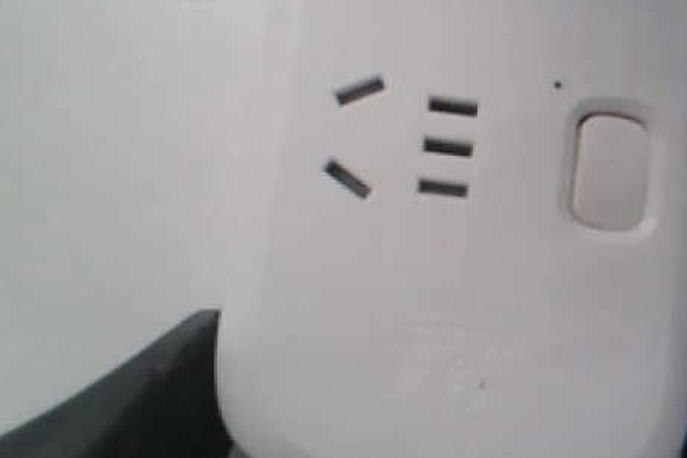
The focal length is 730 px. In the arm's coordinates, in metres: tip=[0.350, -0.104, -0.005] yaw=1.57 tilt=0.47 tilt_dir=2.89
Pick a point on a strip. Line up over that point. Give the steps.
Strip: pixel (469, 319)
Spot straight below the gripper: (461, 390)
Offset right in the image ~ -0.001 m
Offset up in the image ~ 0.012 m
Image right, in the arm's axes = (cos(yaw), sin(yaw)) = (cos(1.57), sin(1.57)) = (0.001, 1.000)
Image up, in the arm's axes = (-sin(yaw), cos(yaw)) = (-1.000, 0.001)
Move = offset right * image right + offset up * image up = -0.001 * (0.001, 1.000) + 0.012 * (-1.000, 0.001) = (-0.012, -0.001) m
Target = tip + move = (0.350, -0.104) + (-0.012, -0.001) = (0.338, -0.105) m
Length of the move = sqrt((-0.012)**2 + (-0.001)**2) = 0.012 m
Already lined up (within 0.02 m)? 0.012 < 0.02, so yes
